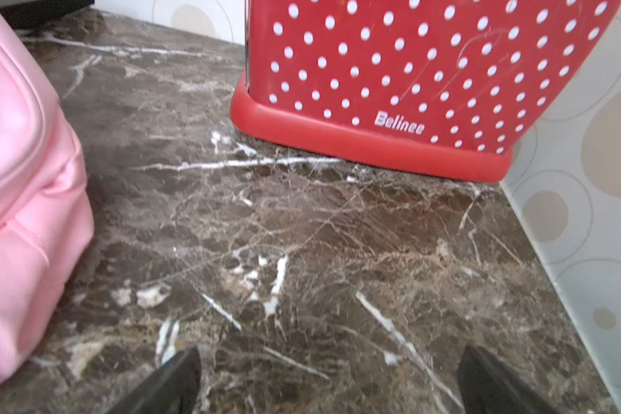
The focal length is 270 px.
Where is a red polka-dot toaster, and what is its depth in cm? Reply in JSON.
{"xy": [409, 64], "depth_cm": 20.2}
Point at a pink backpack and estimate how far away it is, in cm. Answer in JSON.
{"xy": [15, 207], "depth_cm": 13.2}
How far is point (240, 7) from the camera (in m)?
0.379
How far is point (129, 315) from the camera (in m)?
0.149
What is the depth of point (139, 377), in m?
0.135
